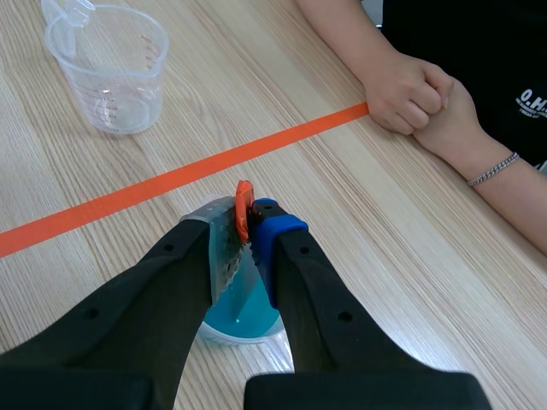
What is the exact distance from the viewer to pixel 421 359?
0.306 m

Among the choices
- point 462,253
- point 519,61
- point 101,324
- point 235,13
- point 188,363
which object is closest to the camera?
point 101,324

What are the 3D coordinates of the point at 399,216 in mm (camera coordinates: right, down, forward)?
(139, 15, 383)

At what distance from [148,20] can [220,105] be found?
4.54 inches

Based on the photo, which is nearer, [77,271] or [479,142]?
[77,271]

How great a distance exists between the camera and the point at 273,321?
0.829 feet

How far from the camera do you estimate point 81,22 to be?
29.3 centimetres

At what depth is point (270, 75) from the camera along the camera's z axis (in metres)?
0.441

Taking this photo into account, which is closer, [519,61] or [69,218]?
[69,218]

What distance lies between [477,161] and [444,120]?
0.065m

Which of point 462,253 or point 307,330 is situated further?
point 462,253

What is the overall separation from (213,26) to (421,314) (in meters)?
0.444

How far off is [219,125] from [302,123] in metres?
0.103

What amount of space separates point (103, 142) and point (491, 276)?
44.0cm

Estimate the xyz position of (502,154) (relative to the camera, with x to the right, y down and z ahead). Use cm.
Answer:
(27.7, -6.0, 40.8)

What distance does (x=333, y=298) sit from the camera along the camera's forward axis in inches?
2.82

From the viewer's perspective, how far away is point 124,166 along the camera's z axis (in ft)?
1.042

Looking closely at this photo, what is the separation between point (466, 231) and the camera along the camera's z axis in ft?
1.312

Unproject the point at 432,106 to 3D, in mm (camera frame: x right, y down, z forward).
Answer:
(185, -117, 401)

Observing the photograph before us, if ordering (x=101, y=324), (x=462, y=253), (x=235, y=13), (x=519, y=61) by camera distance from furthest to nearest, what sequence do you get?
(x=235, y=13) → (x=519, y=61) → (x=462, y=253) → (x=101, y=324)

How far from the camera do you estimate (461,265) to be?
372 millimetres

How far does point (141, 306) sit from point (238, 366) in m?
0.219

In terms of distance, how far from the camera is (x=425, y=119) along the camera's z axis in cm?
40.7
